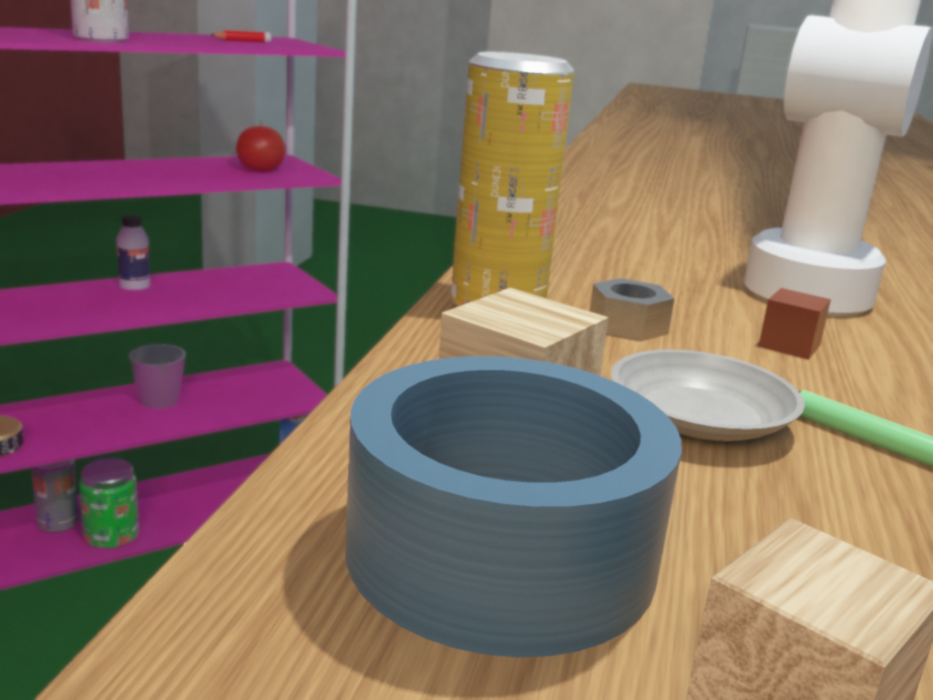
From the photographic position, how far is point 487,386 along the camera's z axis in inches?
12.91

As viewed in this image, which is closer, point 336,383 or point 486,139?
point 486,139

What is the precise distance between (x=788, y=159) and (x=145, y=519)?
3.957 ft

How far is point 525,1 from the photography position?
2.234 m

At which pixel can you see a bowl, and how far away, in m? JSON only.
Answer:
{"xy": [711, 393], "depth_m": 0.434}

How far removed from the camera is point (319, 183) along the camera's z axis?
152.2cm

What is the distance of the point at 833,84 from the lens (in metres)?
0.529

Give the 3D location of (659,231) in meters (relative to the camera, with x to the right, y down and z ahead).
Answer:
(0.146, -0.090, 0.726)

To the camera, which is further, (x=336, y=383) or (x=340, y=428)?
(x=336, y=383)

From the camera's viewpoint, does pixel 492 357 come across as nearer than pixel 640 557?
No

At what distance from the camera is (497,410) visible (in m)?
0.332

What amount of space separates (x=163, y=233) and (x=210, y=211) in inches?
24.90

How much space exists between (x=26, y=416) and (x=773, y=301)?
4.534 feet

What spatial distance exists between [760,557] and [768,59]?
2691 millimetres

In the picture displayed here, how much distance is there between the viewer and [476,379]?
32.6 cm

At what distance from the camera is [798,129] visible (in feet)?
4.366

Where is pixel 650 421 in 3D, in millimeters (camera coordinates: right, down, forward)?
(57, 22, 298)

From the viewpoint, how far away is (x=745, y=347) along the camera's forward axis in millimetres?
505
